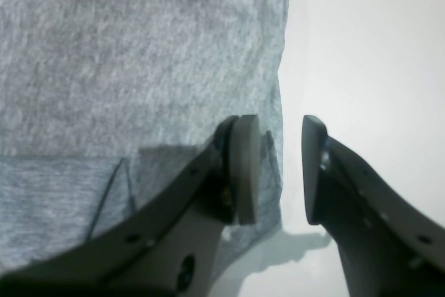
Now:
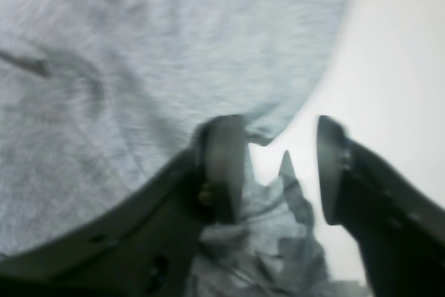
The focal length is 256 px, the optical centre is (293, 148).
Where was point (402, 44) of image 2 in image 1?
out of view
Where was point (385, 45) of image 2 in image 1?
out of view
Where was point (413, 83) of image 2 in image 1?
out of view
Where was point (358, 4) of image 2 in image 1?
out of view
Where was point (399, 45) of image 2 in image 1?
out of view
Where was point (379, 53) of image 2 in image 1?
out of view
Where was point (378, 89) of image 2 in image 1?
out of view
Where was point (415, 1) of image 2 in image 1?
out of view
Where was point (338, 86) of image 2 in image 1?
out of view
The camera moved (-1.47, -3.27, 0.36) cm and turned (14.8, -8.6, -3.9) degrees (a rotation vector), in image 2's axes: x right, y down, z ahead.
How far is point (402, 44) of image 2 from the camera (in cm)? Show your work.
Match in image 1: out of view, so can't triangulate
Depth ≈ 18.8 cm
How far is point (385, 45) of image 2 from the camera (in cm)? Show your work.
Match in image 1: out of view, so can't triangulate
Depth ≈ 18.6 cm
